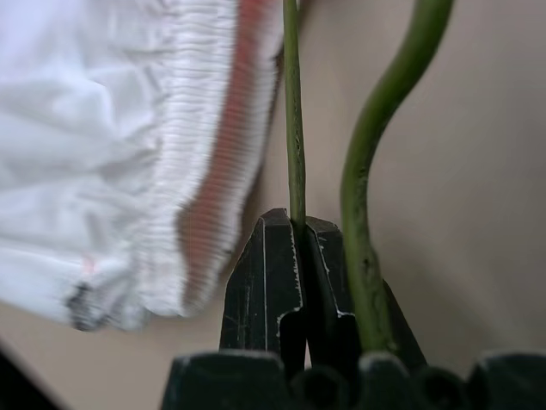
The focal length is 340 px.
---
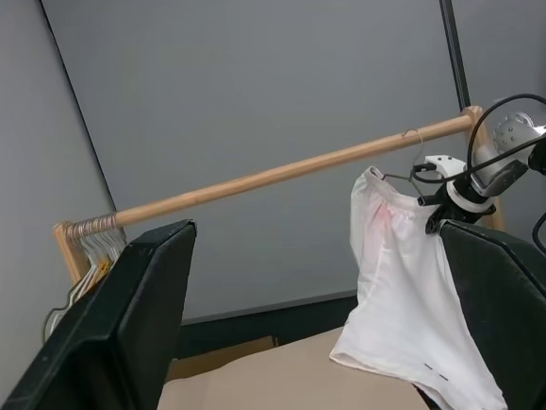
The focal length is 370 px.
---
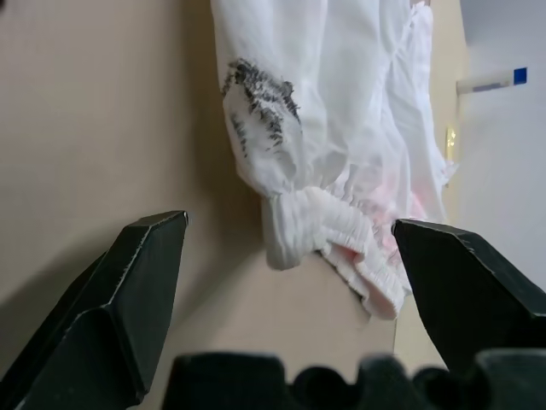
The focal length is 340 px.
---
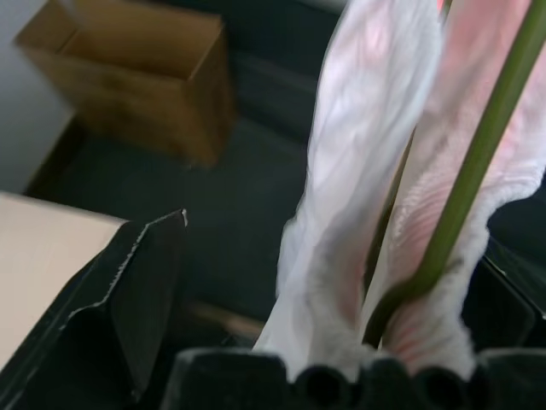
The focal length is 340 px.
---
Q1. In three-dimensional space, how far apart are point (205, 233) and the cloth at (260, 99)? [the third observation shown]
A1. They're about 4.9cm apart.

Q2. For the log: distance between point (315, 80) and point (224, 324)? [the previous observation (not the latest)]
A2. Straight line: 9.9cm.

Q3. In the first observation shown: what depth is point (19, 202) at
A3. Close to 14.1cm.

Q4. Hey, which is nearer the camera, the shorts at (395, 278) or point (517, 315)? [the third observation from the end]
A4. It's point (517, 315).

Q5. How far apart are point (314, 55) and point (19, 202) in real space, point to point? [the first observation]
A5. Just about 13.6cm.

